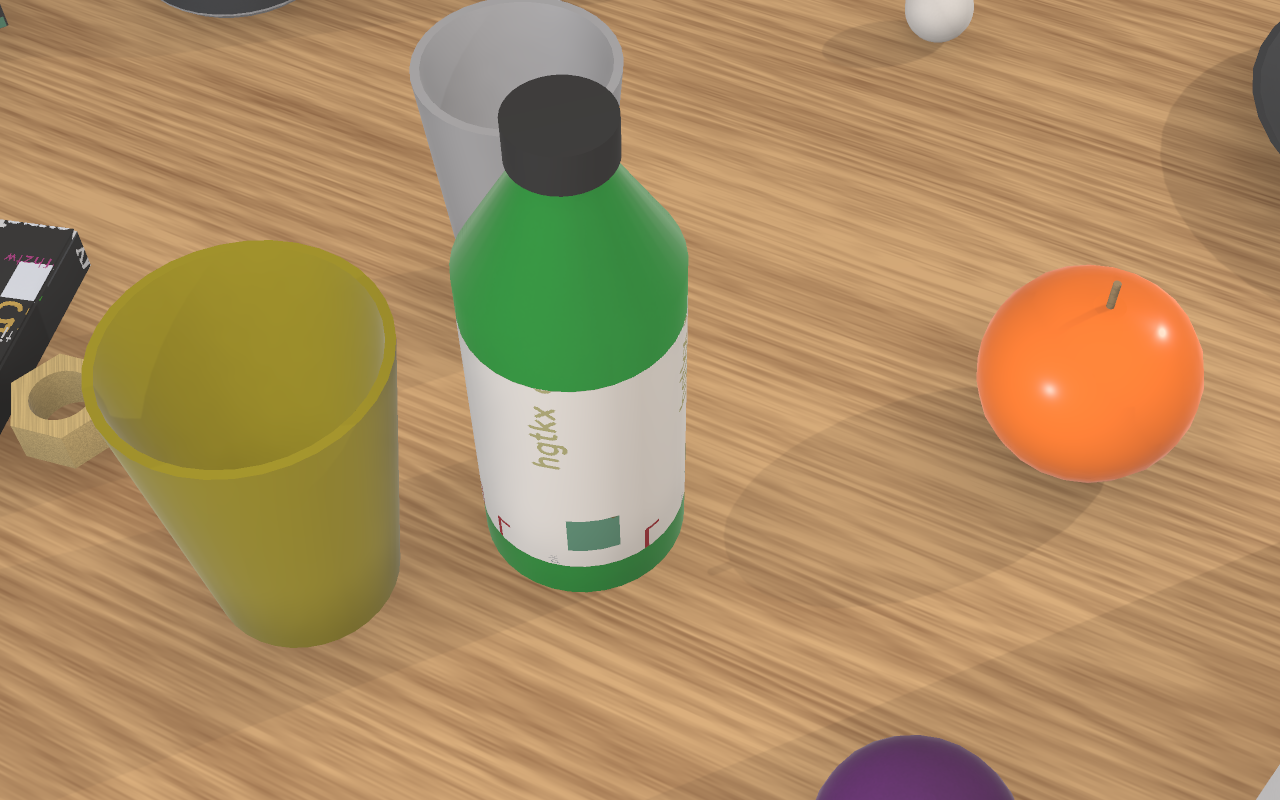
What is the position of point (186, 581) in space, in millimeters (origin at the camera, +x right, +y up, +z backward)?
(-143, -57, -512)

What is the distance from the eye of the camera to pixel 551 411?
43.6 centimetres

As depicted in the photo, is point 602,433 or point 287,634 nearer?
point 602,433

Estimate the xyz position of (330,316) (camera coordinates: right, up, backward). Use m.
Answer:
(-0.089, 0.024, -0.467)

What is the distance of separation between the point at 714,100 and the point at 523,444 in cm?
24.6

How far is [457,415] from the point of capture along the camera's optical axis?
0.552m

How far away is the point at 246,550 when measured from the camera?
439 mm

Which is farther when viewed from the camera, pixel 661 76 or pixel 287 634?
pixel 661 76

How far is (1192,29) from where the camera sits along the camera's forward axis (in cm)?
67.3

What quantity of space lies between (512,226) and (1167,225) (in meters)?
0.301

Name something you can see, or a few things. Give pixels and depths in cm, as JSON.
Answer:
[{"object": "bottle", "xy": [574, 345], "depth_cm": 41.5}]

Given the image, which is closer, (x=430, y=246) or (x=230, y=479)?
(x=230, y=479)

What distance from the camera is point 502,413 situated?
0.446 metres

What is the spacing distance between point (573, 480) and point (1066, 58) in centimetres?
32.4

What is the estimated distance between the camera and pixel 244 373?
48.6 centimetres

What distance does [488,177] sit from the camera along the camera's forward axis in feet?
1.634

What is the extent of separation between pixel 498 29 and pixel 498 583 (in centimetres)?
17.9

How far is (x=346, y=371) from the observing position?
0.481m
